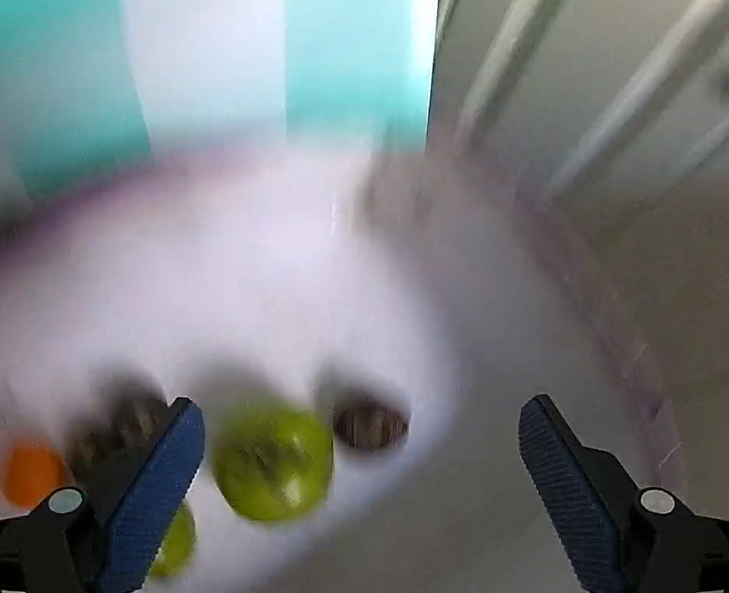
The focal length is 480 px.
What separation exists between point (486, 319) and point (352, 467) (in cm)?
11.5

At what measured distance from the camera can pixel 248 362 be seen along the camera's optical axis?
0.868 ft

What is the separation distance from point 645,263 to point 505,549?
317mm

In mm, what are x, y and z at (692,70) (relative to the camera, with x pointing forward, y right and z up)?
(281, 260, 176)

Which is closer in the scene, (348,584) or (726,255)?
(348,584)

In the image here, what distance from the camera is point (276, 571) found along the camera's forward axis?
231mm

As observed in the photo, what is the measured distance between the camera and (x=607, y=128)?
37.6cm

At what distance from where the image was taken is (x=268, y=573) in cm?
23.0

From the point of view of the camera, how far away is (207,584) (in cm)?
21.9

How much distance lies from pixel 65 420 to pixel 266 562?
13.2 cm

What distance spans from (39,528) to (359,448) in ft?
0.702

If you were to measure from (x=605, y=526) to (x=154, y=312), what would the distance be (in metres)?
0.193

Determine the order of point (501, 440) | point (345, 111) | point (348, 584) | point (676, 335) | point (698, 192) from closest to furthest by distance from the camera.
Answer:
point (345, 111)
point (348, 584)
point (501, 440)
point (698, 192)
point (676, 335)

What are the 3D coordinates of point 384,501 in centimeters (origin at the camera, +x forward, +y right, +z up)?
(25.2, 1.1, -11.5)

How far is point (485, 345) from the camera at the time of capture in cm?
28.0

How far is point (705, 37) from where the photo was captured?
256 mm

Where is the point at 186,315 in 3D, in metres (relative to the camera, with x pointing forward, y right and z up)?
(0.218, -0.085, -0.009)

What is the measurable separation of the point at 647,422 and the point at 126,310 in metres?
0.283

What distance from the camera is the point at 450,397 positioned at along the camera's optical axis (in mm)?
278

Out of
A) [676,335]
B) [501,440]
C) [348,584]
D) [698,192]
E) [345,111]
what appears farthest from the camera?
[676,335]

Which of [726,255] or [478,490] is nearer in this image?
[478,490]

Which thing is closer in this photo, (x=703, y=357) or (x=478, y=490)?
(x=478, y=490)

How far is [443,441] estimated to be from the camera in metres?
0.269
